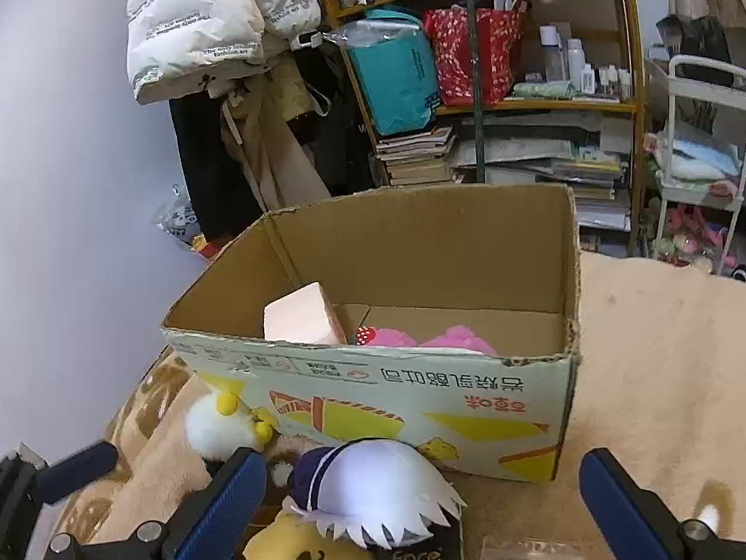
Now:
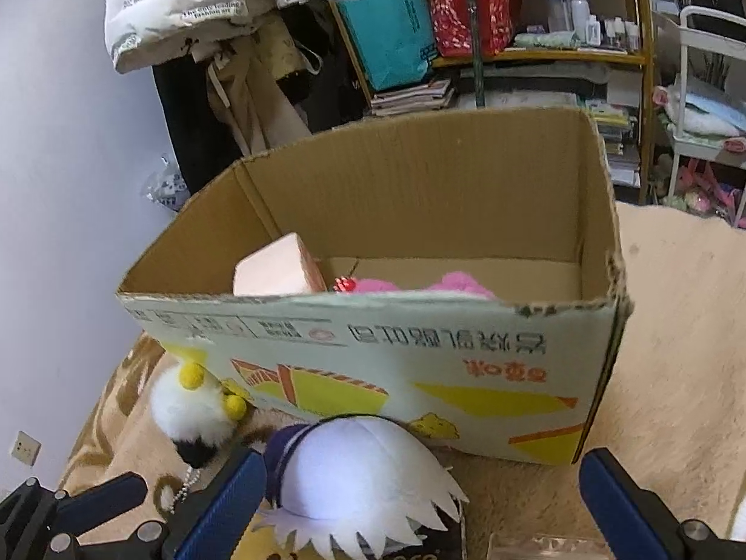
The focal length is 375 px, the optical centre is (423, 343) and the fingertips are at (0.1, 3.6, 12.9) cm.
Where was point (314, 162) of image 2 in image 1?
[335, 221]
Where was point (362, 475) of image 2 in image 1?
[386, 483]
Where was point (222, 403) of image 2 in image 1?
[252, 428]
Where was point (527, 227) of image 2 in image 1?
[518, 283]
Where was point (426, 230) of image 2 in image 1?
[432, 284]
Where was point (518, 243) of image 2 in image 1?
[511, 296]
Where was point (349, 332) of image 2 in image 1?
[381, 373]
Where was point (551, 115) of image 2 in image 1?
[539, 189]
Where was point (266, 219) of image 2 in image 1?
[289, 268]
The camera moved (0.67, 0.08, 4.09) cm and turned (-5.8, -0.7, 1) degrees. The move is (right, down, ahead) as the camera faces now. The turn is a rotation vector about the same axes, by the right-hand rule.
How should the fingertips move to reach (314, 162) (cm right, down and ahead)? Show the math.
Same point in image 1: (335, 221)
Lens distortion: too large to triangulate
Estimated depth ≈ 22.0 cm
Right of the camera ≈ -7.2 cm
Down from the camera ≈ -11.9 cm
From the fingertips = (right, down, depth) - fingertips = (-7.2, -11.9, 22.0) - (0.1, 3.6, 12.9) = (-7.3, -15.5, 9.1) cm
If I closed now, would that point be between the fingertips? no
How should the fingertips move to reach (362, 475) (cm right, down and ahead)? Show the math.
Same point in image 1: (386, 483)
Lens distortion: too large to triangulate
Estimated depth ≈ 11.5 cm
Right of the camera ≈ -2.0 cm
Down from the camera ≈ 4.3 cm
From the fingertips = (right, down, depth) - fingertips = (-2.0, 4.3, 11.5) - (0.1, 3.6, 12.9) = (-2.1, 0.7, -1.4) cm
If I closed now, would that point be between the fingertips? maybe
